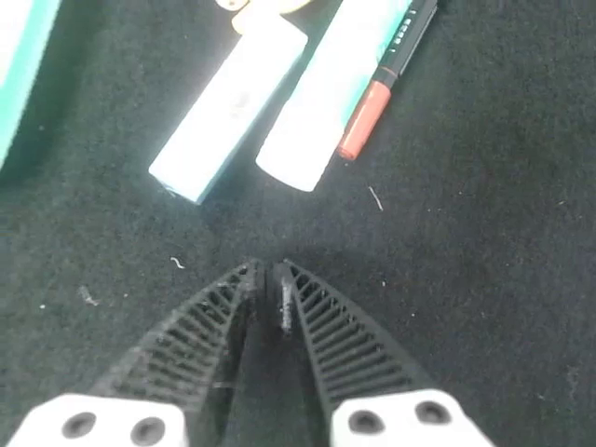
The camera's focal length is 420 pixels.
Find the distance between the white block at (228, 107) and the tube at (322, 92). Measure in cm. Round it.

3 cm.

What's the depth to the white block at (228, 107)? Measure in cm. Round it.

13 cm.

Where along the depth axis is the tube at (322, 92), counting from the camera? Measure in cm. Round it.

13 cm.

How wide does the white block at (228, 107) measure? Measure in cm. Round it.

2 cm.

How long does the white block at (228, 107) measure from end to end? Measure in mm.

63 mm.

